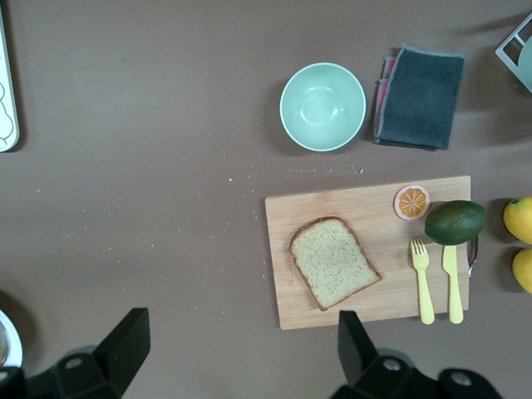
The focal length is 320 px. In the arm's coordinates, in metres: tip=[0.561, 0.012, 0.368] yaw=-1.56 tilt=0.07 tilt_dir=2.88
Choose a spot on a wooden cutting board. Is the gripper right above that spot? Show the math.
Wooden cutting board: at (385, 234)
Spot straight below the gripper: (263, 197)
Gap right in the picture ≈ 0.198 m
Gap up in the picture ≈ -0.061 m
Picture right, in the arm's axes = (cos(yaw), sin(yaw)) = (cos(-1.56), sin(-1.56)) = (0.011, -1.000)
Picture up, in the arm's axes = (-sin(yaw), cos(yaw)) = (1.000, 0.011)
Move = gap right × picture right + gap up × picture up = 0.198 × (0.011, -1.000) + (-0.061) × (1.000, 0.011) = (-0.059, -0.199) m
New position = tip + move = (0.561, 0.012) + (-0.059, -0.199) = (0.502, -0.187) m
Length of the move = √((-0.059)² + (-0.199)²) = 0.208 m
Lined up (within 0.02 m)? 0.208 ≥ 0.02, so no
